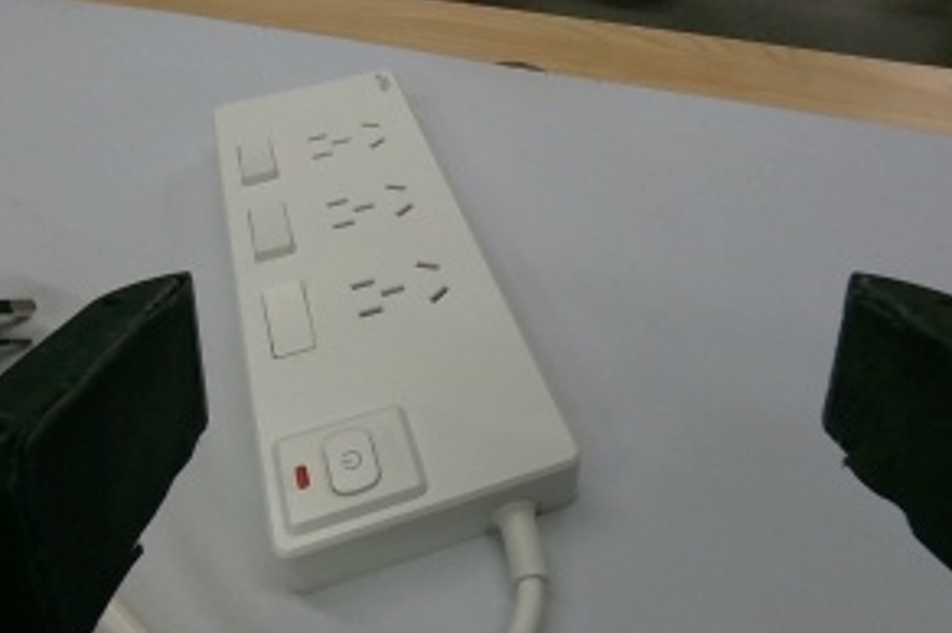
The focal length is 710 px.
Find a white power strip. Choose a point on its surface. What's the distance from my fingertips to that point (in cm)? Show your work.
Where the fingertips would meet: at (504, 295), depth ≈ 11.2 cm
White power strip: at (412, 435), depth ≈ 20.0 cm
Forward = object depth - fingertip depth = 20.0 - 11.2 = 8.8 cm
Right of the fingertips ≈ -1.9 cm
Down from the fingertips ≈ 4.5 cm
Straight-line distance = √(forward² + right² + down²) = √(8.8² + (-1.9)² + 4.5²) = 10.1 cm
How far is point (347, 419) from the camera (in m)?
0.205
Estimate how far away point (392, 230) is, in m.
0.258
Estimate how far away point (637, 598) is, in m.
0.190
